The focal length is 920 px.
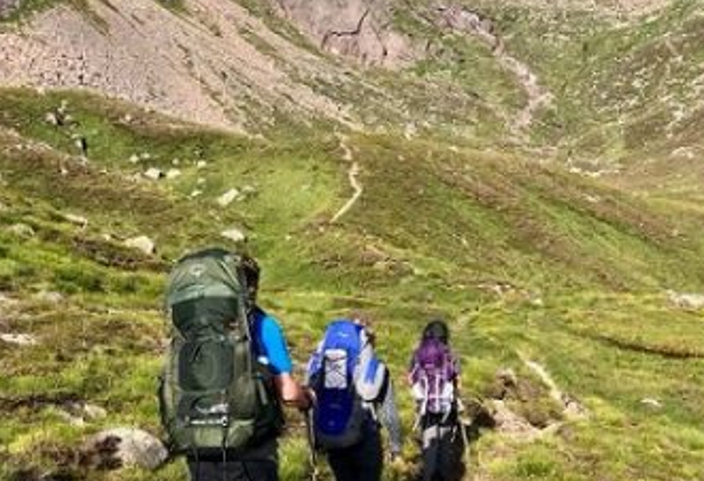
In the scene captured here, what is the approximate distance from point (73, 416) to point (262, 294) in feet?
89.6

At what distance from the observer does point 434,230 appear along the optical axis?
207 ft

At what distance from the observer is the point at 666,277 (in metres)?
68.1

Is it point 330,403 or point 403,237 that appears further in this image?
point 403,237

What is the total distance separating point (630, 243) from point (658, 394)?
125ft

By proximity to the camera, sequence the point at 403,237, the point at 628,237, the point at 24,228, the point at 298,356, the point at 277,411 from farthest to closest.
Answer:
the point at 628,237
the point at 403,237
the point at 24,228
the point at 298,356
the point at 277,411

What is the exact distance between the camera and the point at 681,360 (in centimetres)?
4179

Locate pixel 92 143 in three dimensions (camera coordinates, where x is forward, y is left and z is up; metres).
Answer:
(72.68, 20.58, 7.68)

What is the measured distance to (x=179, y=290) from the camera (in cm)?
885

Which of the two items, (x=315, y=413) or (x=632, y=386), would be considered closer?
(x=315, y=413)

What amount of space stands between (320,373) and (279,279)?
38.8 metres

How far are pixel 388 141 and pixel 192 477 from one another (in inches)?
2752

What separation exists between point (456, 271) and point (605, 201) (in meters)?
28.6

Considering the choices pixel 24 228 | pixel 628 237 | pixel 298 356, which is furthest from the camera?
pixel 628 237

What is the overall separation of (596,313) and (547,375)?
1578 cm

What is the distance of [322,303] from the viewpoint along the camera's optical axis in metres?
41.1

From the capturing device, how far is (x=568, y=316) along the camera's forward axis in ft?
160

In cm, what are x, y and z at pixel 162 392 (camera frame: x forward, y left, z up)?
(923, 189, -152)

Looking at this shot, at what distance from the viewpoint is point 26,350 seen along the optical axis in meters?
18.9

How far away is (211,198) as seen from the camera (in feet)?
205

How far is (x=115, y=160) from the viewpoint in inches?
2789

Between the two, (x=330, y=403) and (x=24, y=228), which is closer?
(x=330, y=403)

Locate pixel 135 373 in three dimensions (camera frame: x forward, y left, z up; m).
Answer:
(18.65, 4.39, -2.69)
